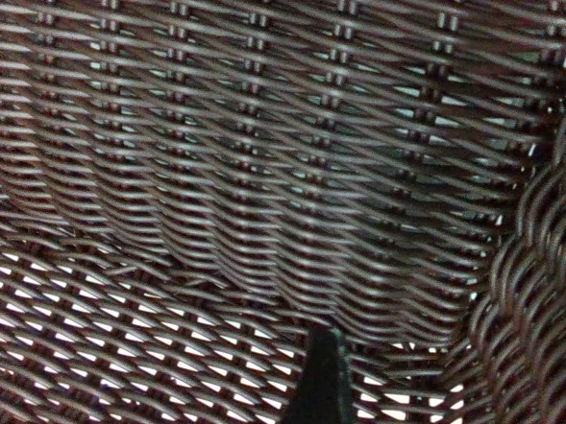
what is distance of the spot at pixel (497, 214) to the camera
I need it in cm. Answer in JSON.
=> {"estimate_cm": 18.5}
Measure how far the spot at pixel (430, 166) and the spot at pixel (497, 214) are from each other. I need it in cm. Answer in JSON.
=> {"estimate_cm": 2.6}
What depth would a depth sensor at the camera report for the spot at pixel (511, 133) (cm)? Answer in JSON.
=> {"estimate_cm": 17.3}
In terms of depth, which comes first from the camera: the spot at pixel (430, 166) or the spot at pixel (547, 35)? Answer in JSON.
=> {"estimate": "spot at pixel (547, 35)"}
Looking at this photo, what's the depth of the spot at pixel (287, 5) (cm)? Answer in JSON.
=> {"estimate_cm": 17.3}
Estimate the distance that separates the spot at pixel (472, 109) and the spot at pixel (287, 5). I need it in cm. Answer in JSON.
=> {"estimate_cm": 6.2}
The spot at pixel (549, 101) is how far from the camera (cm)? Answer in JSON.
=> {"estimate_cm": 16.6}
